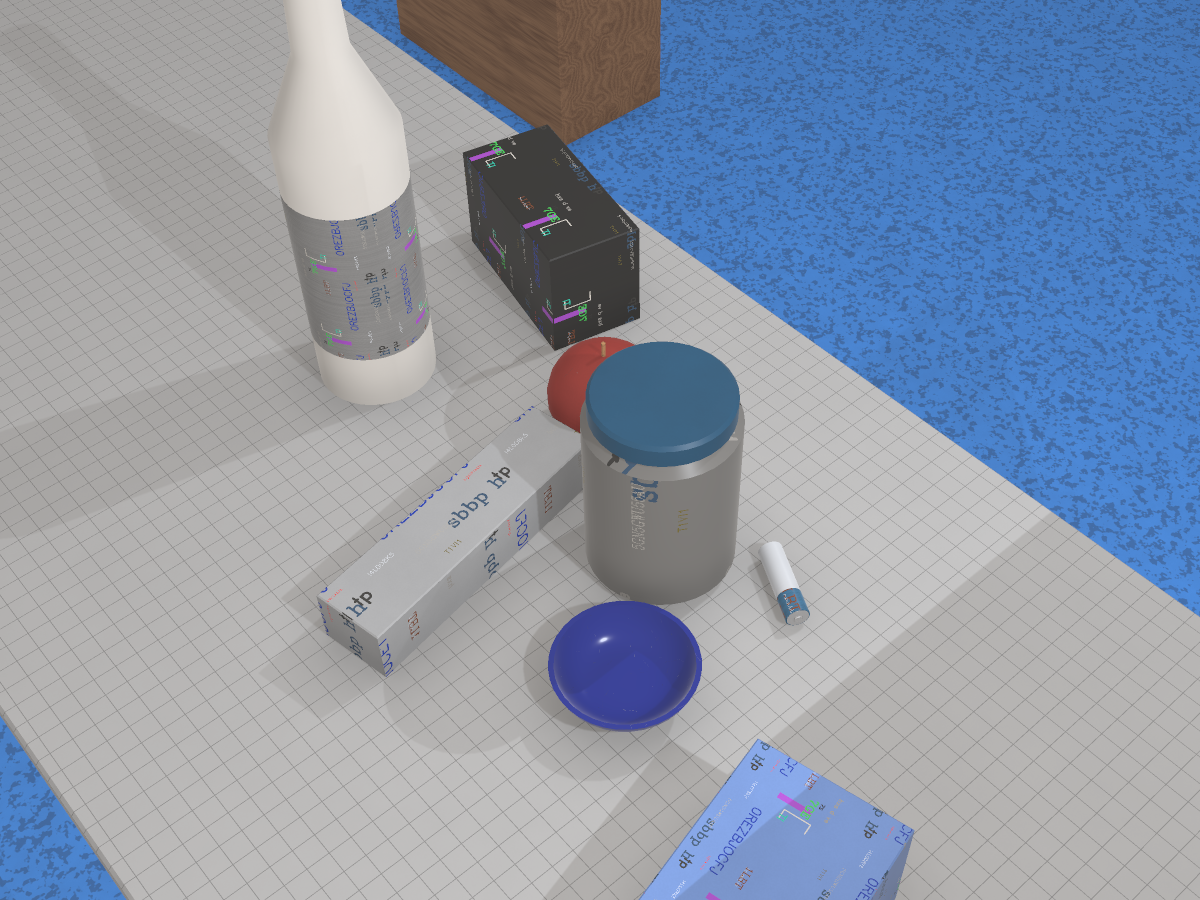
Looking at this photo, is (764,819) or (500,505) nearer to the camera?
(764,819)

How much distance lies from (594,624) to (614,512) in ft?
0.23

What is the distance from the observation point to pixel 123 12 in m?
1.27

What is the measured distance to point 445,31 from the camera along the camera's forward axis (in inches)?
106.52

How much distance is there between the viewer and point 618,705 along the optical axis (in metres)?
0.79

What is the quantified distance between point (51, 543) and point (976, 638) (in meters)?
0.54

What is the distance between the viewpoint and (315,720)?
796 millimetres

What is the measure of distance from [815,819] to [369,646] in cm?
26.2

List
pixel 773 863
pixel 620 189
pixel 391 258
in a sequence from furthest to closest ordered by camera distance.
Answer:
1. pixel 620 189
2. pixel 391 258
3. pixel 773 863

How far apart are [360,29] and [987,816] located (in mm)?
830

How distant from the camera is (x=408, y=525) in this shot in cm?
83.7

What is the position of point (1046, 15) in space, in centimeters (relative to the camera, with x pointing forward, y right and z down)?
(284.6, 85.2, -82.9)

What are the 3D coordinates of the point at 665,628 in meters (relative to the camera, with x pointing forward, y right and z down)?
(0.813, 0.036, 0.097)

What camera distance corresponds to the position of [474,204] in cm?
102.1

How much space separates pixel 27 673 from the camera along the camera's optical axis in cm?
82.0

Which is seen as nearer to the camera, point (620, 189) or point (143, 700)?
point (143, 700)

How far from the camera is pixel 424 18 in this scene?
274.2cm
